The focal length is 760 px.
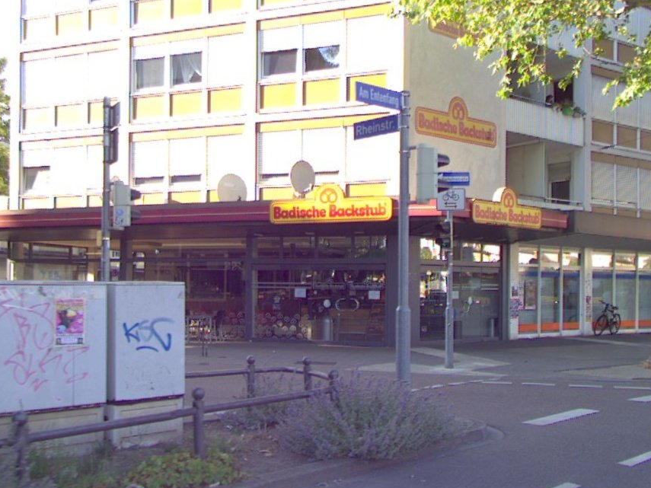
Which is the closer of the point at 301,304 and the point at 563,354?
the point at 563,354

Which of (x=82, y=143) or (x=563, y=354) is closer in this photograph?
(x=563, y=354)

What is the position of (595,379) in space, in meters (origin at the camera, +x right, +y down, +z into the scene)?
(4.52, 2.22, 13.50)

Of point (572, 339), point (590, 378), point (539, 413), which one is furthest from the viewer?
point (572, 339)

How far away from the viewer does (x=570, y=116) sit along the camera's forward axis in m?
25.9

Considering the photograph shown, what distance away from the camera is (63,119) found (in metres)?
23.1

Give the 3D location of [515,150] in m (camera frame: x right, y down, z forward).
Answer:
(6.20, -2.98, 26.48)

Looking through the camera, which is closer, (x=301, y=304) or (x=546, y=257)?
(x=301, y=304)

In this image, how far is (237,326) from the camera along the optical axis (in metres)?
23.3

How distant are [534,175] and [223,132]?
10.3 m

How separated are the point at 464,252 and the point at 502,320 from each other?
9.14 ft

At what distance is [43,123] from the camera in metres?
23.2

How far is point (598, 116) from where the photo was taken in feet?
88.6

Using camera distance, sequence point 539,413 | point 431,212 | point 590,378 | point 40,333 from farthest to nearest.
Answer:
point 431,212, point 590,378, point 539,413, point 40,333

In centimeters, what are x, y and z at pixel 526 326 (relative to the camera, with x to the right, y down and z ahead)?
(604, 245, 2407)

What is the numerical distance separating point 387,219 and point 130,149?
8549 mm

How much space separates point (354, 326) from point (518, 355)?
27.1 ft

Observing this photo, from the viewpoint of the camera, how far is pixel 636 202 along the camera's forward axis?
93.0 feet

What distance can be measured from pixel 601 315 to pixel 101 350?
76.5 ft

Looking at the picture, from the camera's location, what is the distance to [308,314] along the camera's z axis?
67.9ft

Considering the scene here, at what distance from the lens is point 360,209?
59.4 feet

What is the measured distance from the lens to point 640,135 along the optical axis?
28.5 metres

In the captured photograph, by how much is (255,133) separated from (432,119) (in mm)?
4801
